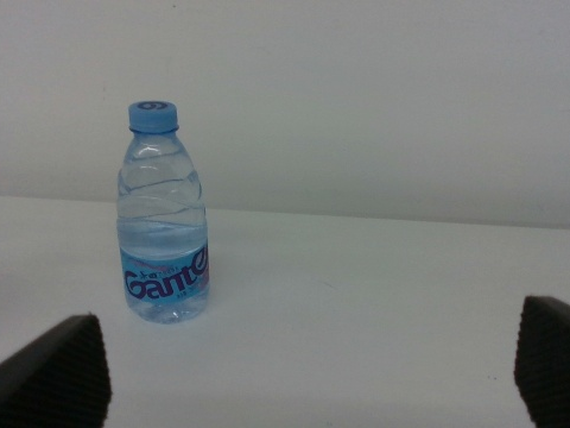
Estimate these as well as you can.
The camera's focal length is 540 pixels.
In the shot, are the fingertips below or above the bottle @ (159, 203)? Below.
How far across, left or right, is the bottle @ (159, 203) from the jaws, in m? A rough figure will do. 0.10 left
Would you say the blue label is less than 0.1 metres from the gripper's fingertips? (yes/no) No.
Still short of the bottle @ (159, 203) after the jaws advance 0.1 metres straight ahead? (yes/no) Yes.
